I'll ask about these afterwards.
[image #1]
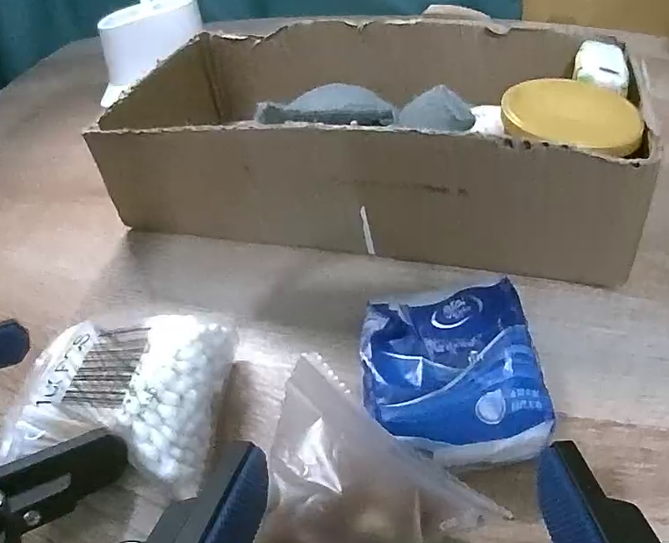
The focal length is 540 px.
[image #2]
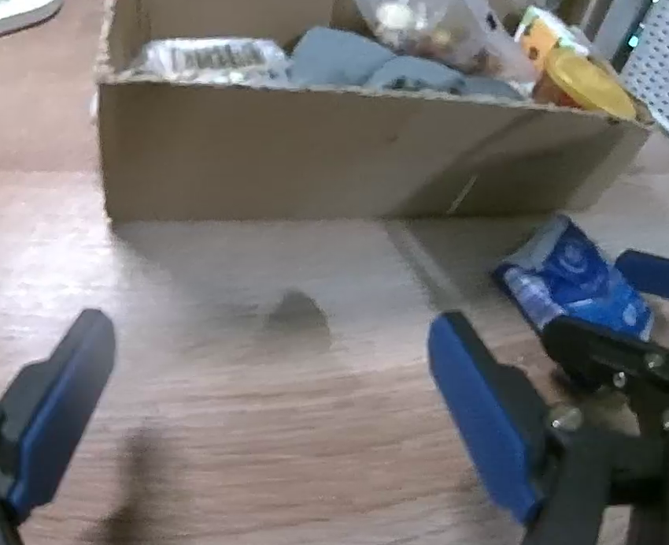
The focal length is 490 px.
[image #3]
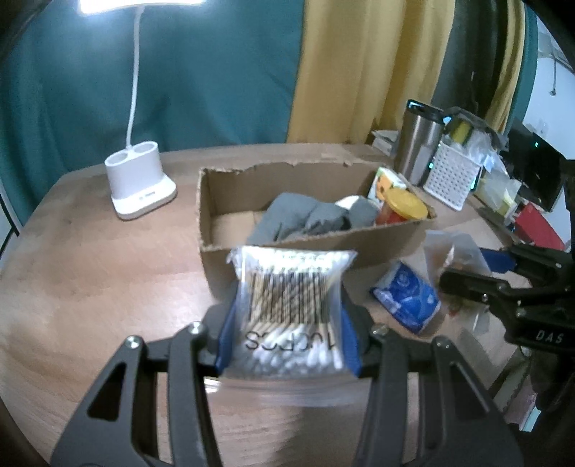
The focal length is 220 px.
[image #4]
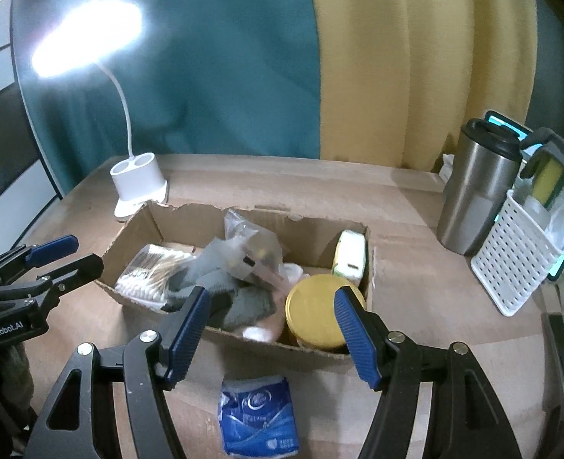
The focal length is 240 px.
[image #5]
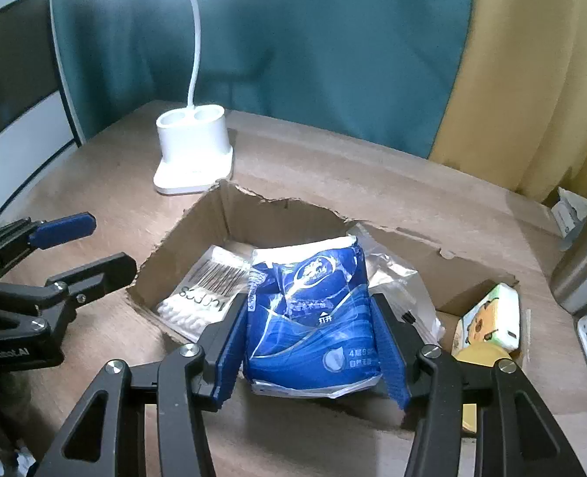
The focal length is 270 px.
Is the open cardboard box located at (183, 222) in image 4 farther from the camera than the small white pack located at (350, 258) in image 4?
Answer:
yes
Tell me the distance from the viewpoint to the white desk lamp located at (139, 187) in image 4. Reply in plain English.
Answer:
I'd say 13.9 inches.
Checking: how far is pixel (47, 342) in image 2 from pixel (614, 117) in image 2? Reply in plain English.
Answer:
Estimated: 9.3 inches.
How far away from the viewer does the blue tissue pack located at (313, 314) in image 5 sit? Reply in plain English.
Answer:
Around 4.2 inches.
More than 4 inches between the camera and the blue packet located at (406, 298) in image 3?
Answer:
yes
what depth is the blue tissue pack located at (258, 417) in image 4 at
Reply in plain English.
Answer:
Around 5.4 inches.
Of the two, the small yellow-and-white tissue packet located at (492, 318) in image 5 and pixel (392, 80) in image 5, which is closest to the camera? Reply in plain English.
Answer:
It's the small yellow-and-white tissue packet located at (492, 318) in image 5.
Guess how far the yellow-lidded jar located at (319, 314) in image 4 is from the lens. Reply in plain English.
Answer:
Depth: 6.0 inches.
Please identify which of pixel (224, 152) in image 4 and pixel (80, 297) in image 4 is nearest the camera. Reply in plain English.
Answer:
I'd say pixel (80, 297) in image 4.
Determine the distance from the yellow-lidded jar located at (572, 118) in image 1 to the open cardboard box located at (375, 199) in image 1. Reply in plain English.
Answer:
The distance is about 3.3 inches.
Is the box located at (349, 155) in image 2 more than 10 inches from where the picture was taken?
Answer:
no
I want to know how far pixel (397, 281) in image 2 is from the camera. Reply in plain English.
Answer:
Its depth is about 7.5 inches.
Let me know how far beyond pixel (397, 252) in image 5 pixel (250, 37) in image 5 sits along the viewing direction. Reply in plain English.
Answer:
Close to 5.9 inches.
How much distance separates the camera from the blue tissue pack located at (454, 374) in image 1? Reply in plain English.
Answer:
It's roughly 6.4 inches from the lens.
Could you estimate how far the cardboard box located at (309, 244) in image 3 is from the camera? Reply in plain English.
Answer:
About 6.8 inches.
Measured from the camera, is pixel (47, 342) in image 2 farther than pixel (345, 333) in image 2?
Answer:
no
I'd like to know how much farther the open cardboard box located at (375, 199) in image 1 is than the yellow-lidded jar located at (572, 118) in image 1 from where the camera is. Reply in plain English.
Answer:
Estimated 1.1 inches.
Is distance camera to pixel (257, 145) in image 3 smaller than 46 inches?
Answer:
yes
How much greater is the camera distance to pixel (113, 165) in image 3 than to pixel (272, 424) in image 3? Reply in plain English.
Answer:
Estimated 4.4 inches.
